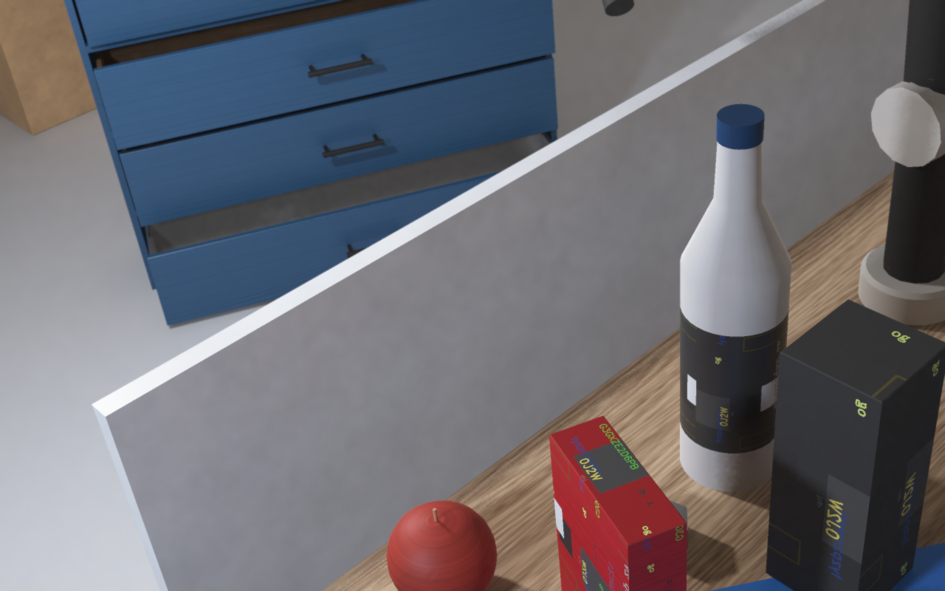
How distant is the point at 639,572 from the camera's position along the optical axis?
695mm

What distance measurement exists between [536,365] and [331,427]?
260 mm

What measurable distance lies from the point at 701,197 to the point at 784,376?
60.6cm

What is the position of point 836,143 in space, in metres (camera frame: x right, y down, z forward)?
(0.444, -0.185, 1.510)

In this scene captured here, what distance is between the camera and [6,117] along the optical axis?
10.318 ft

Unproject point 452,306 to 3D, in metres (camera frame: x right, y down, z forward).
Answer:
(-0.018, 0.010, 1.127)

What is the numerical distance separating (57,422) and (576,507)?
1.614 m

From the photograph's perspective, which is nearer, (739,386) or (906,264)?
(739,386)

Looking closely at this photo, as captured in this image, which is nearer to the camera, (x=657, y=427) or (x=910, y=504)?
(x=910, y=504)

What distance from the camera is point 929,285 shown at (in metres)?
1.066

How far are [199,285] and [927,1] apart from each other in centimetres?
162.9

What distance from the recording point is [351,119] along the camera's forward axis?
2.310 meters

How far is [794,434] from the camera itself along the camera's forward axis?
782 mm

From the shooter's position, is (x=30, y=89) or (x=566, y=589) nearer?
(x=566, y=589)

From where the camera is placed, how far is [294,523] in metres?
1.092

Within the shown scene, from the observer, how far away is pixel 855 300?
43.93 inches

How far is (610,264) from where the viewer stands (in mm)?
1276

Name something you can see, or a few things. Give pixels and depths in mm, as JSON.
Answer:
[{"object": "bottle", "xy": [732, 318], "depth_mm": 845}]
